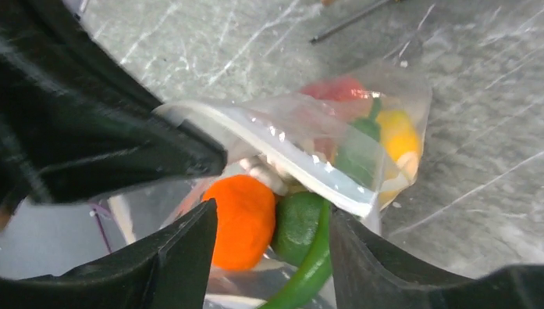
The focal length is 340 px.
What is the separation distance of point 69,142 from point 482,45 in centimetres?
33.7

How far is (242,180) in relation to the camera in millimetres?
226

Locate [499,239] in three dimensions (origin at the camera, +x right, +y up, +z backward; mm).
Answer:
(206, -77, -295)

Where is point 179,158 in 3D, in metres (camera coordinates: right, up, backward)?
(-0.044, -0.002, -0.165)

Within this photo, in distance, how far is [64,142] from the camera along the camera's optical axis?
15.0cm

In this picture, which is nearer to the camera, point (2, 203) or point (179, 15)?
point (2, 203)

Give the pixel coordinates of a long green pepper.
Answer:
[293,285]

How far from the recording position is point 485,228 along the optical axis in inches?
11.83

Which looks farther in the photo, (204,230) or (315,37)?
(315,37)

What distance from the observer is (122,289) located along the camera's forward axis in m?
0.06

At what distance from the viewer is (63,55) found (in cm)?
12.9

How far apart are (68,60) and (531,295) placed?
150 mm

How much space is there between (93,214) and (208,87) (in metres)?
0.29

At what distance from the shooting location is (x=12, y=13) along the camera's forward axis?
0.12 m

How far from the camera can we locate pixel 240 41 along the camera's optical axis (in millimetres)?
436

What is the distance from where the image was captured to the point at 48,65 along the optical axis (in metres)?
0.12

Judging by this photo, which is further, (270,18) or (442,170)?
(270,18)

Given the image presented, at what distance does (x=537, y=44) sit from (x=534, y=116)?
6.2cm

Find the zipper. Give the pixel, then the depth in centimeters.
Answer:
[299, 172], 14.0 centimeters
